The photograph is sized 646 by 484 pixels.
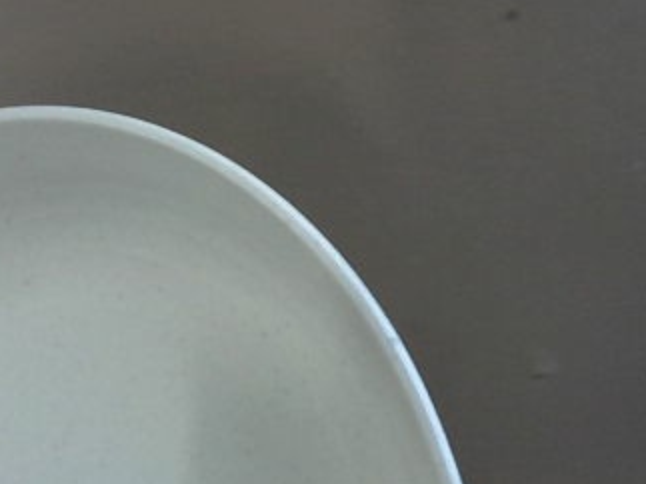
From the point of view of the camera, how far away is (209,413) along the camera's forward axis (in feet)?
0.660

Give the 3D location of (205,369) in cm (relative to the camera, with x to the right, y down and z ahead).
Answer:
(-2.5, 2.6, 20.1)

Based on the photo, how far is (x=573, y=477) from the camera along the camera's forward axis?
0.224m

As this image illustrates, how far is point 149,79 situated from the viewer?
0.954ft

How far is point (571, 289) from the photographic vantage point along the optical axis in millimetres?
228

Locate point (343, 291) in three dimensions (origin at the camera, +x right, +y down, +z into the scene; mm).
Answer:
(4, 10, 186)

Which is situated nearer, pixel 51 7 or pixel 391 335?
pixel 391 335

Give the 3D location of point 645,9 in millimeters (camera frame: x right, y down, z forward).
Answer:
(83, -60, 228)

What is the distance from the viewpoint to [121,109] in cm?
29.4

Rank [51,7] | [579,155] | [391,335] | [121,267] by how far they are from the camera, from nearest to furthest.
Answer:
[391,335]
[121,267]
[579,155]
[51,7]

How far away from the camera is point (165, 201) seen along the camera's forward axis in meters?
0.200

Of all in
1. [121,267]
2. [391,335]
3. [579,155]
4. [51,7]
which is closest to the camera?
[391,335]

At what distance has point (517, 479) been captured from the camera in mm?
229

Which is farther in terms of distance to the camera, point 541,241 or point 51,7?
point 51,7

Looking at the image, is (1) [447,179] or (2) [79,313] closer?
(2) [79,313]

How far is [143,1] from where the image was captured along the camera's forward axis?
29.5 cm

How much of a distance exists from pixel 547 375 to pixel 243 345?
0.260 feet

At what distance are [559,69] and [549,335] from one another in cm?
6.9

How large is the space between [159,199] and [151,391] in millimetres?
42

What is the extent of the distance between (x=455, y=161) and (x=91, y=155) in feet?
0.314

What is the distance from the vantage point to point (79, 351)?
8.40 inches

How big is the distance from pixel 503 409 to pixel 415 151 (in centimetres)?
7.2

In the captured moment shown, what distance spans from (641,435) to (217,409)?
3.90 inches
